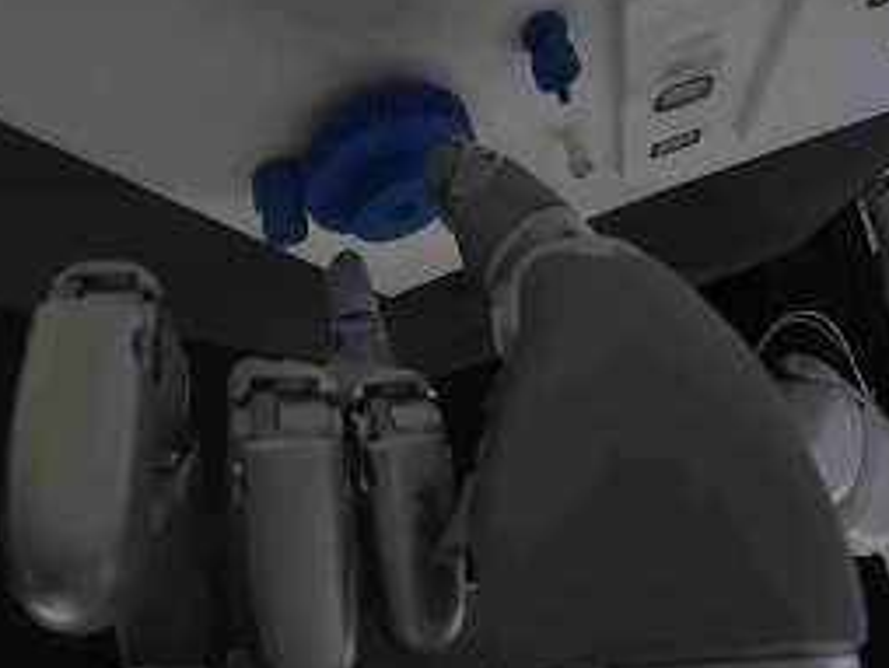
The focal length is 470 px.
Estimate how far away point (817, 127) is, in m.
0.22
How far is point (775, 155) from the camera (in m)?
0.26
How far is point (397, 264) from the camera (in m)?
0.27
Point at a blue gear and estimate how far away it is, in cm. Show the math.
Pixel: (365, 162)
Endpoints: (344, 232), (418, 85)
Span in the image = √((418 − 344)² + (232 − 85)²) = 165 px
Real span ≈ 5.0 cm
Depth = focal length × real span / span in the image = 470 × 5.0 / 165 = 14.2 cm
